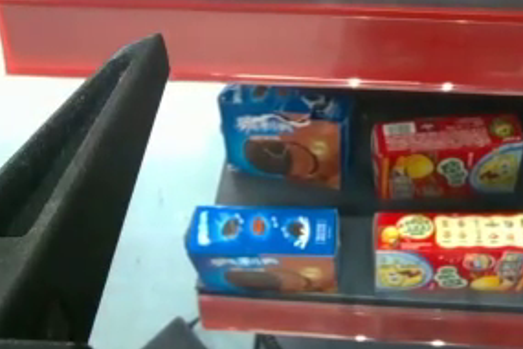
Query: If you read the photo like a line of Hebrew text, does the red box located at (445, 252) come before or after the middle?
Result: before
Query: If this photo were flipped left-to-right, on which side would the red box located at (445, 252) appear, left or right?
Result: left
